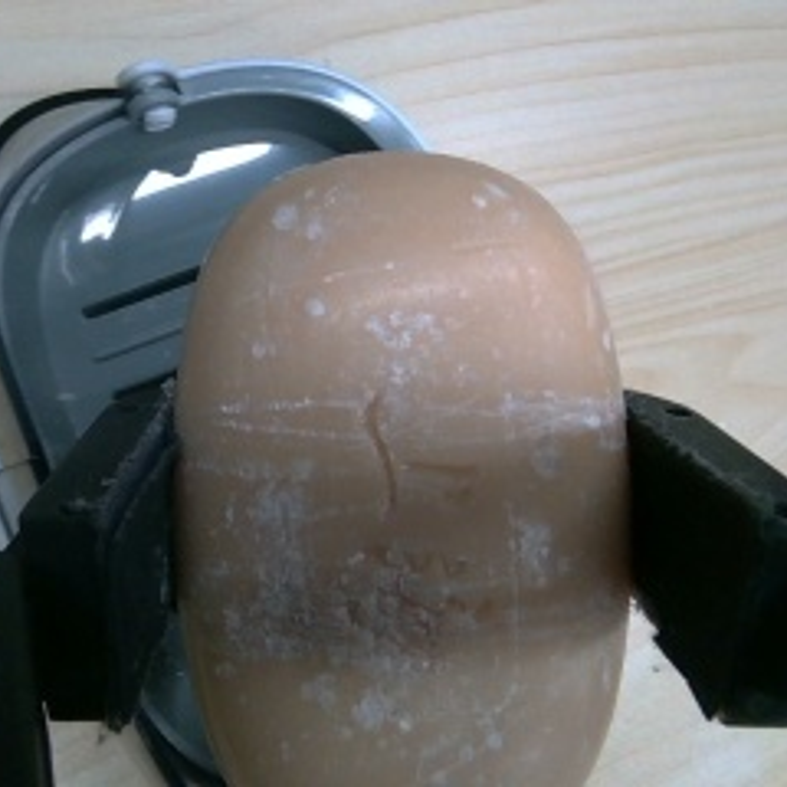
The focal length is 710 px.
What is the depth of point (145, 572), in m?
0.08
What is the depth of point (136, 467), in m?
0.08
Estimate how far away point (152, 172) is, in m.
0.14
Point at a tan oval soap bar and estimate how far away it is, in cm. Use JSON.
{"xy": [404, 591], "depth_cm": 7.8}
